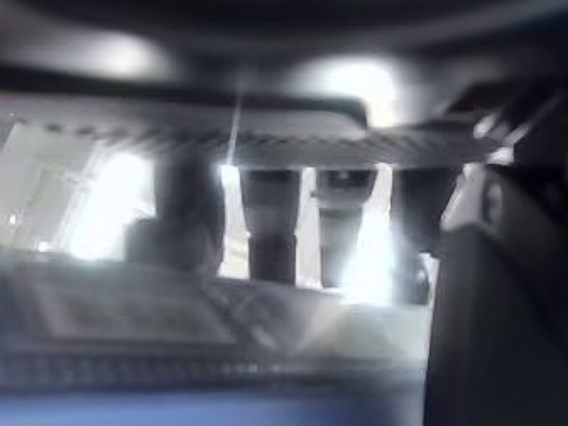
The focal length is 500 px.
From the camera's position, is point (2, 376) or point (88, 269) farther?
point (88, 269)

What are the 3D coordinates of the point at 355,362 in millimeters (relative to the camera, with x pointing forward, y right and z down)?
(81, 12, 25)

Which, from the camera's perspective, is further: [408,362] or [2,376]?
[408,362]

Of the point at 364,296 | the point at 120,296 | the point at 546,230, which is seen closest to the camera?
the point at 546,230

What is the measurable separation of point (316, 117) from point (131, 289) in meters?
0.038

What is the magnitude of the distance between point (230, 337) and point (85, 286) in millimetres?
22

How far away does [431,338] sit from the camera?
0.069 meters

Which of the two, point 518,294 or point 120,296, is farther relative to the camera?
point 120,296

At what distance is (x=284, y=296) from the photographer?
9.1cm

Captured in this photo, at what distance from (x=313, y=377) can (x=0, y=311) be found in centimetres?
4.2

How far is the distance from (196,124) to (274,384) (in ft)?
0.116

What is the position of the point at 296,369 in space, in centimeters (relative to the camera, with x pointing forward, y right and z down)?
(7.4, 0.2, 2.4)

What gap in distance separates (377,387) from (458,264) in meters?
0.026

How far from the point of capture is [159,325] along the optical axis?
0.071 meters

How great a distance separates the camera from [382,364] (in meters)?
0.082

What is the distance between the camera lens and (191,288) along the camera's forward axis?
0.083 metres

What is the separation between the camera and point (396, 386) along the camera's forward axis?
0.252 feet

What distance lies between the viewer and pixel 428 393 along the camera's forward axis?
6.9 centimetres

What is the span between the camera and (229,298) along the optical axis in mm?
84

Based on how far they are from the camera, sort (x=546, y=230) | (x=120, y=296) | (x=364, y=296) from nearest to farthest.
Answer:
(x=546, y=230)
(x=120, y=296)
(x=364, y=296)

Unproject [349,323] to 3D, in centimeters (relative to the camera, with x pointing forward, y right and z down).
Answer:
(9.1, 1.2, 2.1)

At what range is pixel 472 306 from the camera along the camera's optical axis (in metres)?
0.058
